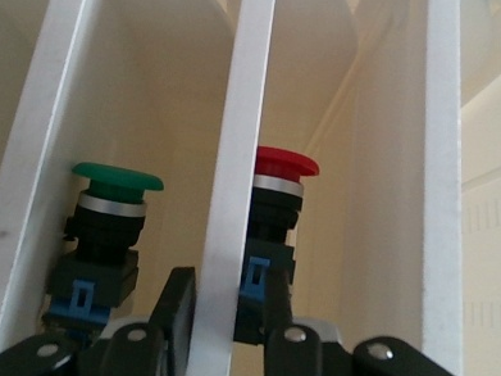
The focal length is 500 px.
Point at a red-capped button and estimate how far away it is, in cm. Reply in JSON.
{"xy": [274, 162], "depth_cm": 21.2}
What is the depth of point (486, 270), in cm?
24.2
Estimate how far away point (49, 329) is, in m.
0.20
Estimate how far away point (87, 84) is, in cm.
19.5
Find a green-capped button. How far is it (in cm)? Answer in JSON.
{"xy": [112, 184], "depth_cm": 20.2}
